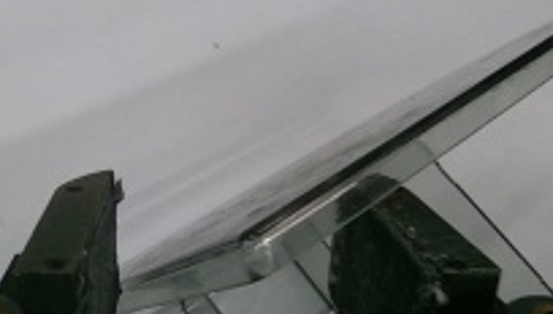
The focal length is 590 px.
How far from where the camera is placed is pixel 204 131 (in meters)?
0.29

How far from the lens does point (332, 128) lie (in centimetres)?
32.5

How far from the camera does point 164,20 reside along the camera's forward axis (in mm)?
319

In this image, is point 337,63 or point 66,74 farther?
point 337,63

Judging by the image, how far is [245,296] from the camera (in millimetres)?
247

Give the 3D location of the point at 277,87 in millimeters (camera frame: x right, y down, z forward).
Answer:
(-1, -36, 325)

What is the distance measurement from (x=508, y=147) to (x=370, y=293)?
30.4 cm

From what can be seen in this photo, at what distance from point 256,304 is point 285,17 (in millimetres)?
182

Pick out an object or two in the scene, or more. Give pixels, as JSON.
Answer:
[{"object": "lid", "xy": [407, 117]}]

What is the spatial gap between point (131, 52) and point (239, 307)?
141mm

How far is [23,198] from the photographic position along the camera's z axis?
0.758 ft

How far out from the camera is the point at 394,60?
1.228ft

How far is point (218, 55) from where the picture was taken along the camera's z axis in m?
0.32

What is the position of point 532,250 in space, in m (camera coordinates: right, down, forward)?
(0.133, 0.051, 0.336)

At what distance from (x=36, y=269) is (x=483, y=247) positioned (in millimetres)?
286

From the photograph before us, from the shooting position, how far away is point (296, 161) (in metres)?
0.30

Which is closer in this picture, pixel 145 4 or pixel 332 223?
pixel 332 223
